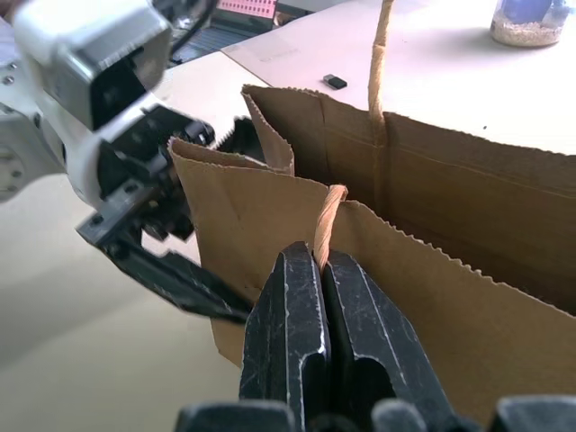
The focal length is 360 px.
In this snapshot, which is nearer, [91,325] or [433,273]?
[433,273]

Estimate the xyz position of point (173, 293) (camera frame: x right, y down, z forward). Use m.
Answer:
(-0.043, 0.031, 0.139)

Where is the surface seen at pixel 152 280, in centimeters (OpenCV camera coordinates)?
(-5.2, 2.6, 14.1)

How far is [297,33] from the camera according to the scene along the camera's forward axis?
1.788 ft

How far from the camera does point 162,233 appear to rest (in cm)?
16.6

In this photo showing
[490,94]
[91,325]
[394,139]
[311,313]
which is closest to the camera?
[311,313]

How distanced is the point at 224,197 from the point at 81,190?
90mm

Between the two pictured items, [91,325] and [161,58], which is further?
[91,325]

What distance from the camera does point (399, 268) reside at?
3.42 inches

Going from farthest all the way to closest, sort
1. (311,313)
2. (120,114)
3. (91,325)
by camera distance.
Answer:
(91,325) > (120,114) > (311,313)

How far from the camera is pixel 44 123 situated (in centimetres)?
16.9

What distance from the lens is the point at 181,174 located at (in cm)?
13.1

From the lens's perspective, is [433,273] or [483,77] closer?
[433,273]

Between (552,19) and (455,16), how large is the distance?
0.427 feet

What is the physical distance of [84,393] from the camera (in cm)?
19.4

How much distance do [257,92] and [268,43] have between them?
0.46 m

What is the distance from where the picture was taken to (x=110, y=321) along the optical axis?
0.22 metres

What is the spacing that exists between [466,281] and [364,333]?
32mm

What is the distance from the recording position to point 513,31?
40.4 centimetres

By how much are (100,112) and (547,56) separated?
1.501 ft

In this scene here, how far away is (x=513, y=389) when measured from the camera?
0.256 ft

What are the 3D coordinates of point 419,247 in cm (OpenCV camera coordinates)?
(3.2, 0.7, 8.2)

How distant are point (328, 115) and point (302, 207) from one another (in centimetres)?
3.8
